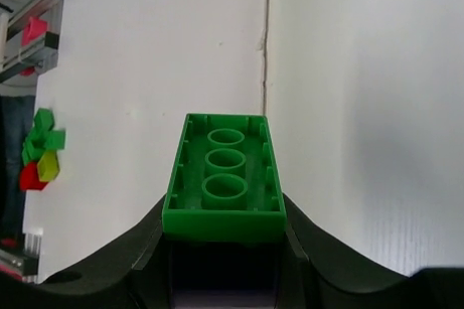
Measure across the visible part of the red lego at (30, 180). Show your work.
True size ≈ 4.4 cm
Edges: (24, 167), (35, 189)
Size in pixels = √((35 − 24)² + (189 − 167)²) = 25 px
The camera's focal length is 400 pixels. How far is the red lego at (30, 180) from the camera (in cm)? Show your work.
Distance from the camera = focal length × true size / size in pixels = 400 × 4.4 / 25 = 70.4 cm
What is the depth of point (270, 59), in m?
0.369
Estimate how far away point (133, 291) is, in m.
0.073
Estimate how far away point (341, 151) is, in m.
0.306
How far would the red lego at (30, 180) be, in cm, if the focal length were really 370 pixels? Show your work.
Distance from the camera = focal length × true size / size in pixels = 370 × 4.4 / 25 = 65.1 cm
